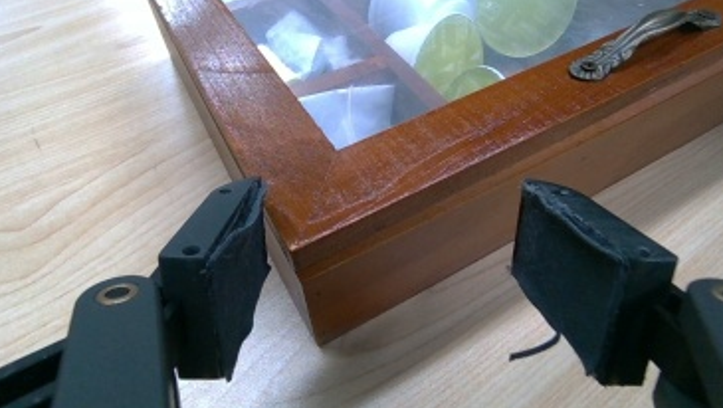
Quick check: how far is the surface at column 349, row 357 from the surface at column 626, row 84, in cm? Answer in JSON.
=> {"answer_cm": 11.8}
Where in the image do you see the box, and how far from the camera (in cm)? Answer in JSON.
=> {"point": [444, 151], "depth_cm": 10.1}
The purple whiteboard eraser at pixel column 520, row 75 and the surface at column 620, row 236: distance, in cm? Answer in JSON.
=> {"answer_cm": null}
what's the real distance the surface at column 510, row 363 to the surface at column 369, row 329
In cm, please. Answer in JSON.
=> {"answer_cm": 4.8}
